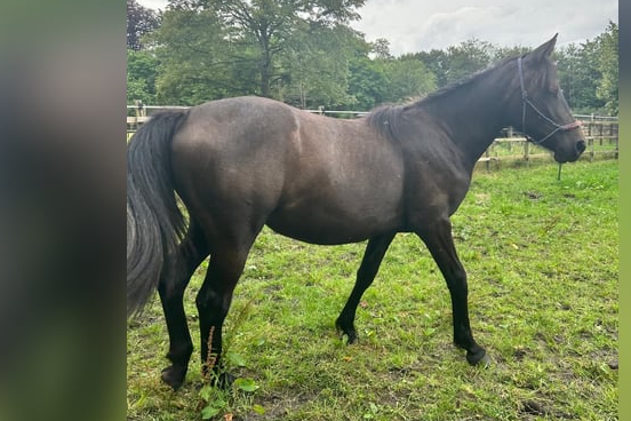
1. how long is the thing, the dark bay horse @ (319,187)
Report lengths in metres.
The estimate for the length of the dark bay horse @ (319,187) is 2.30 meters.
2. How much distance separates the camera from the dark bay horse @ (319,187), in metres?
In this image, the depth of the dark bay horse @ (319,187) is roughly 2.27 meters.
